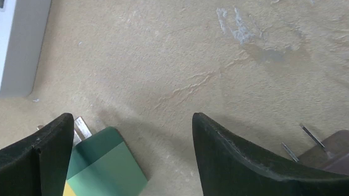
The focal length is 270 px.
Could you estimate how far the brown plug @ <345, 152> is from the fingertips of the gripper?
My estimate: 99 mm.
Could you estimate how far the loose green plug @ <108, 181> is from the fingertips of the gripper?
My estimate: 39 mm.
